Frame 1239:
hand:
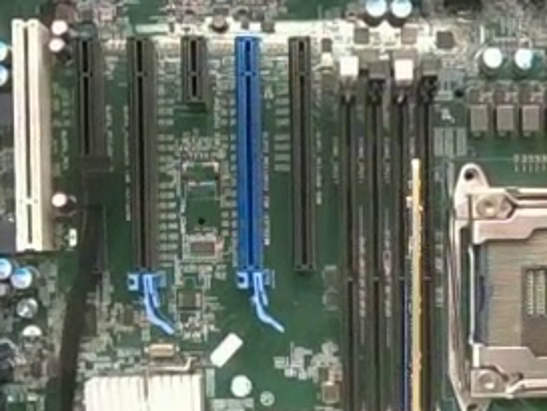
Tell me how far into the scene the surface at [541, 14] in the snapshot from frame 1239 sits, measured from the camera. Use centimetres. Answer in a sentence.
The depth of the surface at [541, 14] in the snapshot from frame 1239 is 31.3 cm.
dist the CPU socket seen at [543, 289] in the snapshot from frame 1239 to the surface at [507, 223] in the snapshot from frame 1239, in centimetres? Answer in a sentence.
In the real scene, the CPU socket seen at [543, 289] in the snapshot from frame 1239 and the surface at [507, 223] in the snapshot from frame 1239 are separated by 3.1 cm, point to point.
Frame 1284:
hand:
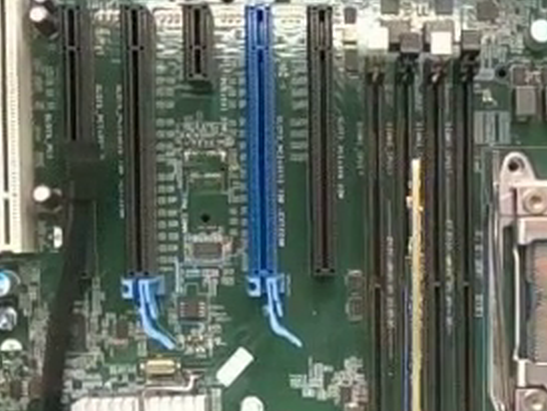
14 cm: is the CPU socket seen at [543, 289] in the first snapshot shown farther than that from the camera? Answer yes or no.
yes
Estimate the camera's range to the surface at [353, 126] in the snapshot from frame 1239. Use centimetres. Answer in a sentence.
The estimated depth of the surface at [353, 126] in the snapshot from frame 1239 from the camera is 31.2 cm.
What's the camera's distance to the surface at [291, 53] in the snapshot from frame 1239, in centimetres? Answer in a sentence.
The estimated depth of the surface at [291, 53] in the snapshot from frame 1239 from the camera is 31.1 cm.
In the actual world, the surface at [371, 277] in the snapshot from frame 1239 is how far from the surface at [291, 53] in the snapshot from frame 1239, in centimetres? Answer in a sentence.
The surface at [371, 277] in the snapshot from frame 1239 and the surface at [291, 53] in the snapshot from frame 1239 are 9.2 cm apart.
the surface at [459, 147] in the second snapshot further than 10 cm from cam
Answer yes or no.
yes
